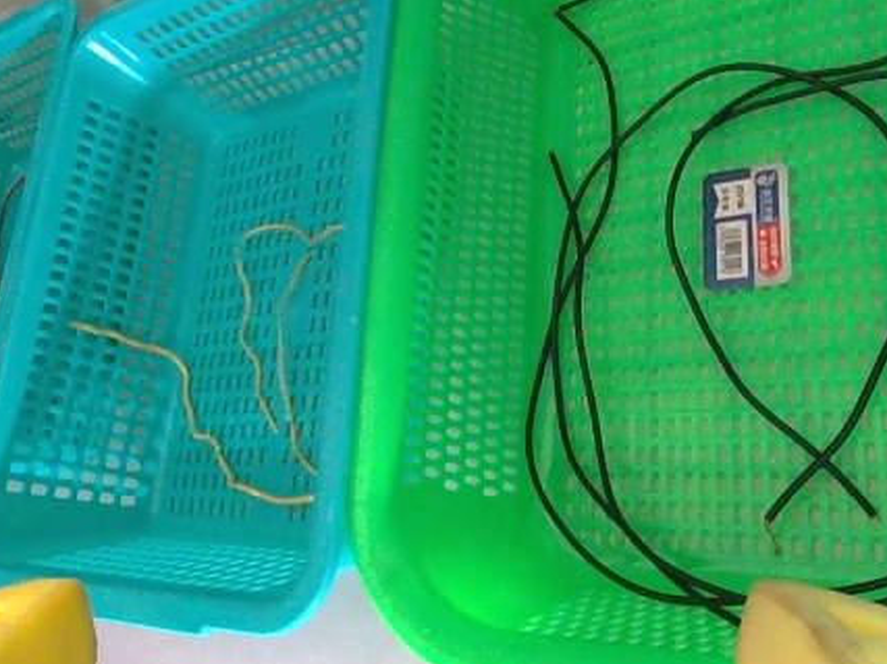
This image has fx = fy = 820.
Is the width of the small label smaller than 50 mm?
Yes
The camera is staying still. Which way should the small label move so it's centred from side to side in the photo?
Left
